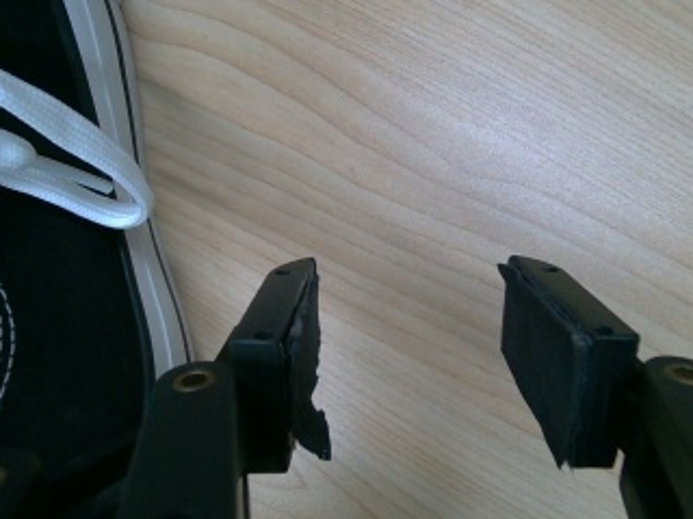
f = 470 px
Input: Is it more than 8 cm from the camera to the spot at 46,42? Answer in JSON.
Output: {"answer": true}
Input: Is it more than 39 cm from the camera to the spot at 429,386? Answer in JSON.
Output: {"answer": false}
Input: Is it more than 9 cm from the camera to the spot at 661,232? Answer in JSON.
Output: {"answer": true}
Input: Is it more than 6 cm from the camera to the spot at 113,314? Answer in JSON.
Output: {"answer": true}
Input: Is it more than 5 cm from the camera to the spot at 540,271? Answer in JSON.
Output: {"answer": true}
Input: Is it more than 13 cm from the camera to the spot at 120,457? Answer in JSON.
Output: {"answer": false}
